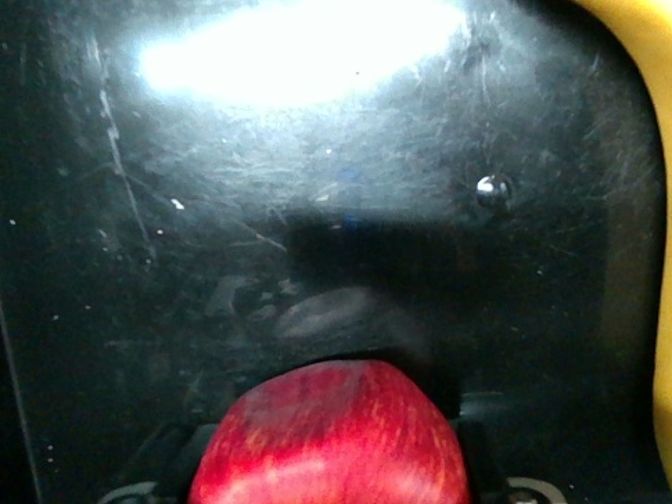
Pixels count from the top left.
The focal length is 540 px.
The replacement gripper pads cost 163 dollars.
How far does the camera sit from the red apple at column 324, row 460?
11.0 centimeters

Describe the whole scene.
A red apple sits at the bottom of the view, between the dark parts of a gripper. Behind it is a glossy, scratched black surface with a bright white glare near the top. A yellow edge curves down the right side.

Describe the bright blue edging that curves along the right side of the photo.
The edging curving along the right side is yellow, not blue.

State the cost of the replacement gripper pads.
The replacement gripper pads cost 163 dollars.

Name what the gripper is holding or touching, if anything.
A red apple.

